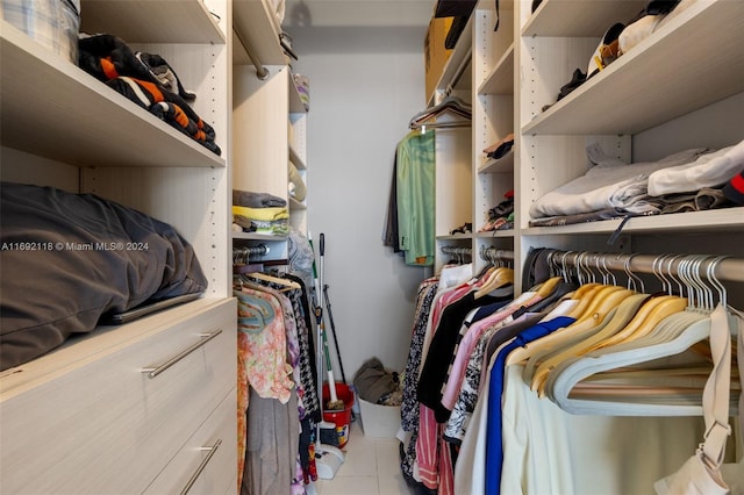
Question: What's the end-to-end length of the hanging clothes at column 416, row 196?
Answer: 2.1 feet.

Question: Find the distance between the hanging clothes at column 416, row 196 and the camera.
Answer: 6.1 feet.

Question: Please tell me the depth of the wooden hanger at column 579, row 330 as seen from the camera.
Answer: 2.3 feet.

